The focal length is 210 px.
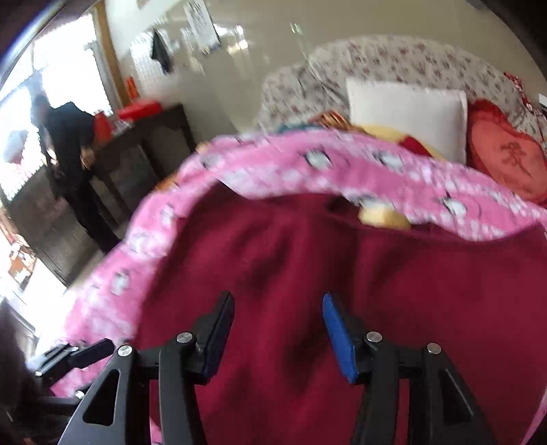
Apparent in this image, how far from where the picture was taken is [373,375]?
0.175 ft

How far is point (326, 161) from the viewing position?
25.7cm

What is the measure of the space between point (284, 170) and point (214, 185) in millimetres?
99

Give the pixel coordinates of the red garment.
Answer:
(307, 274)

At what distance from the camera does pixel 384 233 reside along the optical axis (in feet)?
0.44

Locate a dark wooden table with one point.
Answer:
[149, 129]

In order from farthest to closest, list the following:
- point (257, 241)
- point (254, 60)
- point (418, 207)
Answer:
point (254, 60) > point (418, 207) > point (257, 241)

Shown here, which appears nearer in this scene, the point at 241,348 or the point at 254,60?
the point at 241,348

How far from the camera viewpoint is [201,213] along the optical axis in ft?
0.61

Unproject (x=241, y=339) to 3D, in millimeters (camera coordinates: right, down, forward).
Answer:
(-24, 69, 138)

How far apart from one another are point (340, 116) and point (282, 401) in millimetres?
696

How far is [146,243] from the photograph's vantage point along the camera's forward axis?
11.90 inches

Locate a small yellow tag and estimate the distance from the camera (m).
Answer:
(382, 215), 0.142 m

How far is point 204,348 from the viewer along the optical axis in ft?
0.23

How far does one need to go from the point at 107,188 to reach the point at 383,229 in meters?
1.54

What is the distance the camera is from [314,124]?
0.57m

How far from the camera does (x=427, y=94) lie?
38.2cm

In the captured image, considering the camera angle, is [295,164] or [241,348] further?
[295,164]

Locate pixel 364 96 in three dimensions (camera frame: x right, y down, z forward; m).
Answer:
(0.278, -0.453, 0.498)

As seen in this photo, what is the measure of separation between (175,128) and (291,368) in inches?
71.66
